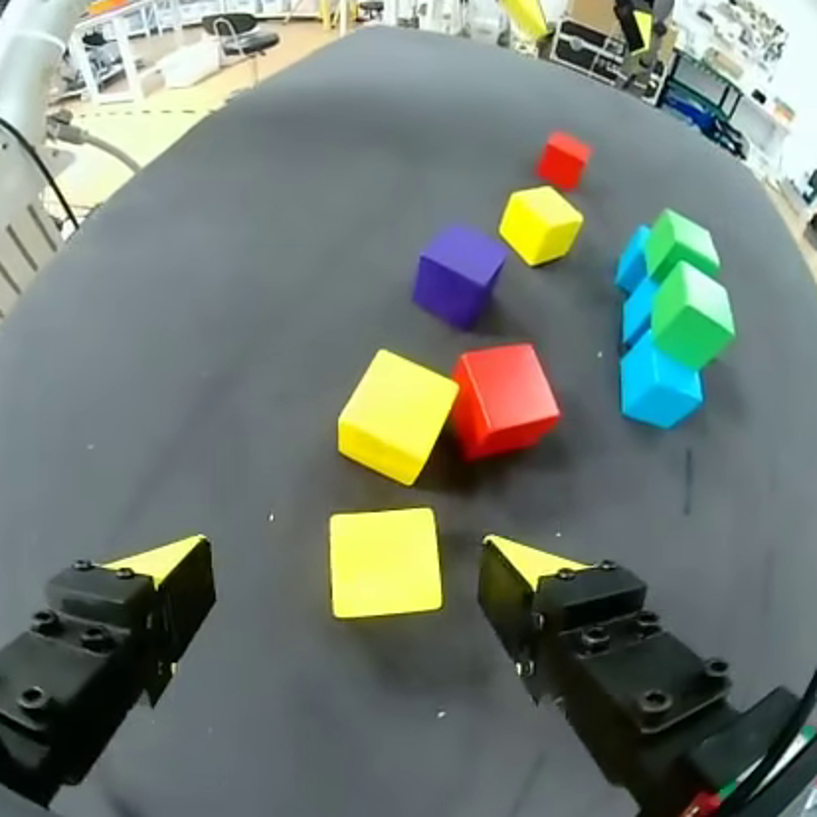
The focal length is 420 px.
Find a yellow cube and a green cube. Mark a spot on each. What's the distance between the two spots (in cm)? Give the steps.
Yellow cube: at (394, 418), depth ≈ 12.7 cm
Green cube: at (693, 325), depth ≈ 12.7 cm
Difference in the image plane ≈ 12.8 cm
Depth difference = 12.7 - 12.7 = 0.0 cm
Total distance = √(difference in the image plane² + depth difference²) = √(12.8² + 0.0²) = 12.8 cm
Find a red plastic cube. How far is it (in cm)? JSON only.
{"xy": [503, 410], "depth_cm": 13.1}
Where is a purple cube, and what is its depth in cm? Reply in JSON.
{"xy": [459, 266], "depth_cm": 15.9}
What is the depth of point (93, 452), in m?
0.151
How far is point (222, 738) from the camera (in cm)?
10.3
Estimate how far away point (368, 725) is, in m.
0.109
